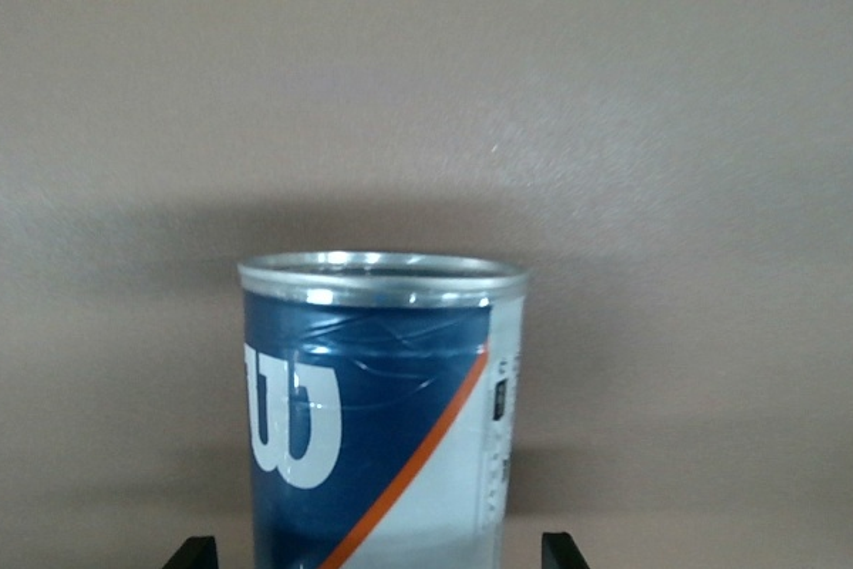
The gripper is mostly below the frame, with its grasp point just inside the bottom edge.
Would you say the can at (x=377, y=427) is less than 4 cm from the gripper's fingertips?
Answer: no
